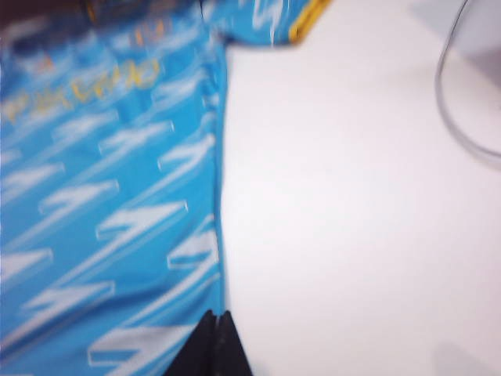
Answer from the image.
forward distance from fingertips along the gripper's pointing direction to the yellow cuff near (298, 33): 42 cm
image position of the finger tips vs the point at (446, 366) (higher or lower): higher
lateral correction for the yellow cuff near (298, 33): right 5 cm
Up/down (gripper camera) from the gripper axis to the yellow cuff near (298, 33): up
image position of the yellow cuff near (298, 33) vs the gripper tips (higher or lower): higher
